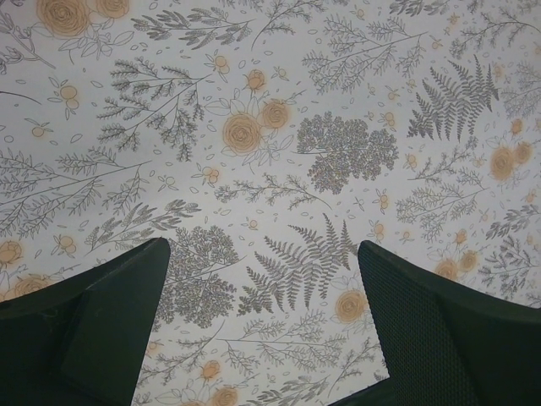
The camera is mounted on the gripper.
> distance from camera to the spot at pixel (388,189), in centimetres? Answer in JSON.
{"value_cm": 39.5}
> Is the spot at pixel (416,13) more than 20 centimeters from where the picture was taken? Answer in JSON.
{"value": true}
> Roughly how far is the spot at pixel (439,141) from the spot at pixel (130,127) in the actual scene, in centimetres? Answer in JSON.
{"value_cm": 35.9}
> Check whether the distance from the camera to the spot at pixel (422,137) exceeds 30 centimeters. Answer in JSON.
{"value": true}
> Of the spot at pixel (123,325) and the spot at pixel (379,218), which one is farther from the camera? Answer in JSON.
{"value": "spot at pixel (379,218)"}
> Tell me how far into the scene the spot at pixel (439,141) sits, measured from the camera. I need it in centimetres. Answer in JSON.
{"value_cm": 41.2}
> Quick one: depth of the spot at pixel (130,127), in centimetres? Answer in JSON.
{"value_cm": 30.2}
